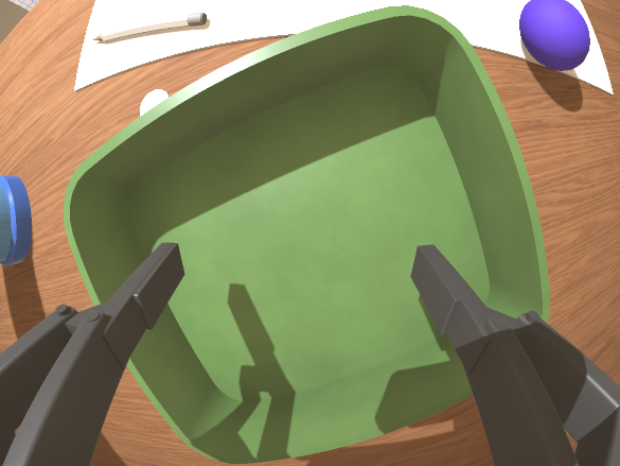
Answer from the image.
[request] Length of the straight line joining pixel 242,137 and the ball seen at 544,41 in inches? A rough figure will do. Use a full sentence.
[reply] The distance of pixel 242,137 from the ball seen at 544,41 is about 8 in.
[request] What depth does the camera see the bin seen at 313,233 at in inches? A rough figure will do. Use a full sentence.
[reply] The bin seen at 313,233 appears at a camera distance of 6 in.
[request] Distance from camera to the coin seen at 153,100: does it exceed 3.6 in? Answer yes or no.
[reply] yes
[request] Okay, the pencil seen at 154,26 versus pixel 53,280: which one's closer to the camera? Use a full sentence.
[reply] The nearer to the camera, of the pencil seen at 154,26 and pixel 53,280, is the pencil seen at 154,26.
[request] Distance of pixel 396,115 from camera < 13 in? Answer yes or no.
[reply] yes
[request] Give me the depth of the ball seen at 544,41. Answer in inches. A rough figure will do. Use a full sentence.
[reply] The depth of the ball seen at 544,41 is 4 in.
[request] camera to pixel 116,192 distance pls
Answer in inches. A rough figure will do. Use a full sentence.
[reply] The z-distance from the camera to pixel 116,192 is 5 in.
